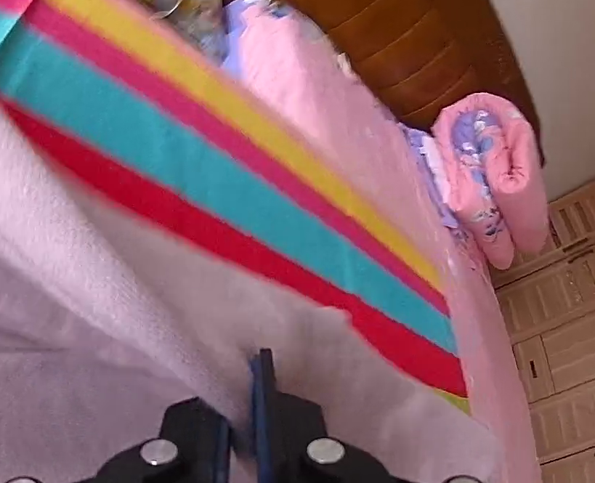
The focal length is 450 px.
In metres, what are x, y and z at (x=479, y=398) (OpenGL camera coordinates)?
(0.481, -0.399, -1.049)

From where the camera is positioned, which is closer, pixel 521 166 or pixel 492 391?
pixel 492 391

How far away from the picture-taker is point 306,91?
0.957 meters

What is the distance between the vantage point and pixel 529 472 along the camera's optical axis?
1408mm

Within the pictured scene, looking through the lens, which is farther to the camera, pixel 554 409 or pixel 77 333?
pixel 554 409

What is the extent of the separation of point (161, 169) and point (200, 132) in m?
0.066

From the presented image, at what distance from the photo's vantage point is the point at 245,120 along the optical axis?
384 millimetres

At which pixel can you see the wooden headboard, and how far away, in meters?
(401, 9), 1.354 meters

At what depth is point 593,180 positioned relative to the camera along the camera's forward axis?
2648 millimetres

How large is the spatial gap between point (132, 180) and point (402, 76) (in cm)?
154.6

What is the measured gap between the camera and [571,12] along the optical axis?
1.552 meters

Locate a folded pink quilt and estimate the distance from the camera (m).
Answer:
(494, 170), 1.502 m

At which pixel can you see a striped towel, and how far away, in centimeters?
(176, 141), 28.9 centimeters

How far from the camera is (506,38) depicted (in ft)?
5.220

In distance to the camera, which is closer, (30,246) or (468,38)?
(30,246)

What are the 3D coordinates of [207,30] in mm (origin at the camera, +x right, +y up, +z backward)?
(-215, 534, -1028)

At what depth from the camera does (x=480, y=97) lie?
1.645m

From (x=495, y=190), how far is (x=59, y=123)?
1.534 meters

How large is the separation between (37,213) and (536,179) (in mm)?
1705

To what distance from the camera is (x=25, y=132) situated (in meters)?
0.189
